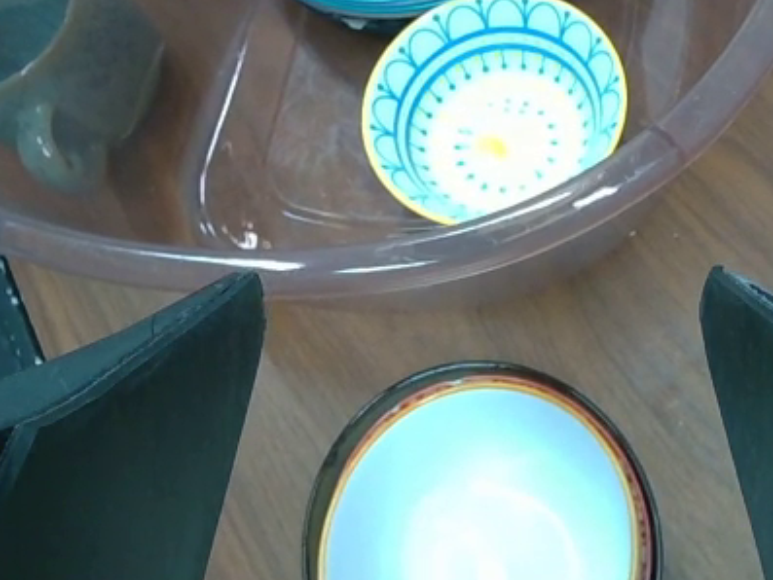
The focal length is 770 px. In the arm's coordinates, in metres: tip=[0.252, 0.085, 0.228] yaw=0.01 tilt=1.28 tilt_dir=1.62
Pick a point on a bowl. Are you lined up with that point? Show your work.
Bowl: pixel (481, 514)
Where the gripper would land if lowered straight down: (541, 397)
Offset right in the picture ≈ -0.025 m
Offset up in the picture ≈ -0.039 m
Picture right, in the arm's axes = (cos(yaw), sin(yaw)) = (cos(0.01), sin(0.01)) = (1.000, 0.010)
Picture up, in the arm's axes = (-sin(yaw), cos(yaw)) = (-0.010, 1.000)
Move = offset right · picture right + offset up · picture up = -0.025 · (1.000, 0.010) + (-0.039) · (-0.010, 1.000) = (-0.025, -0.039) m
New position = tip + move = (0.252, 0.085) + (-0.025, -0.039) = (0.227, 0.046) m
Length of the move = √((-0.025)² + (-0.039)²) = 0.046 m
Lined up (within 0.02 m)? 0.046 ≥ 0.02, so no
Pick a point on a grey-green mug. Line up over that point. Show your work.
Grey-green mug: pixel (45, 59)
Where the gripper would land if lowered straight down: (541, 397)
Offset right in the picture ≈ -0.233 m
Offset up in the picture ≈ 0.162 m
Picture right, in the arm's axes = (cos(yaw), sin(yaw)) = (cos(0.01), sin(0.01)) = (1.000, 0.010)
Picture up, in the arm's axes = (-sin(yaw), cos(yaw)) = (-0.010, 1.000)
Move = offset right · picture right + offset up · picture up = -0.233 · (1.000, 0.010) + 0.162 · (-0.010, 1.000) = (-0.235, 0.160) m
New position = tip + move = (0.252, 0.085) + (-0.235, 0.160) = (0.017, 0.245) m
Length of the move = √((-0.235)² + 0.160²) = 0.284 m
Lined up before moving (within 0.02 m)? 0.284 ≥ 0.02, so no
